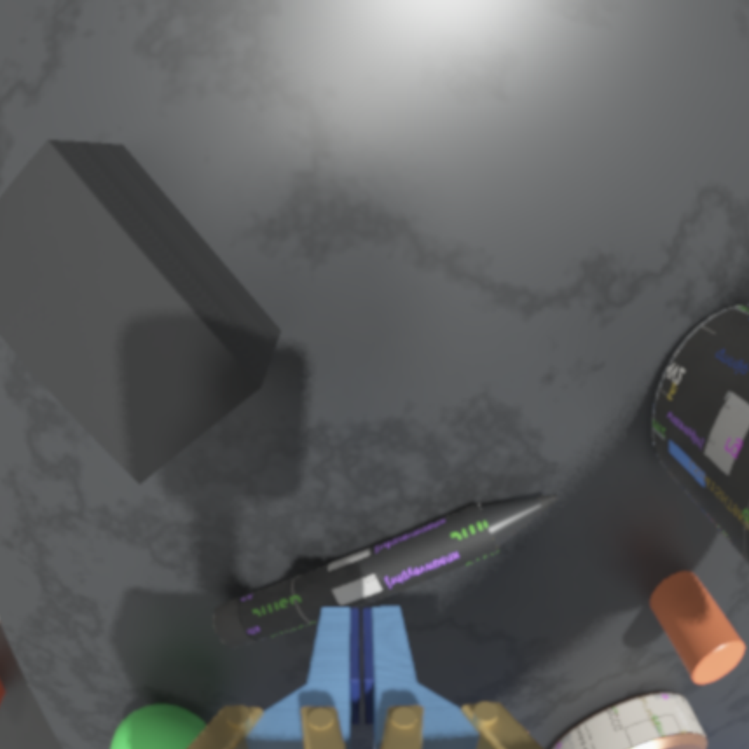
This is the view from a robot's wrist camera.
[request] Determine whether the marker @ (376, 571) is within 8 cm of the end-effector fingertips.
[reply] yep
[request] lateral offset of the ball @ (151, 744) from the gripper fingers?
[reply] 8 cm to the left
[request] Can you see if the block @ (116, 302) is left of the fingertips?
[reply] yep
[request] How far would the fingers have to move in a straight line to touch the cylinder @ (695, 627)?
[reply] approx. 13 cm
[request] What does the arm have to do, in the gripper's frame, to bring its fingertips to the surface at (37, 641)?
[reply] 14 cm to the left, 7 cm down, 5 cm forward
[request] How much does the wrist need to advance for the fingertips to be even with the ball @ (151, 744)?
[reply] approx. 2 cm
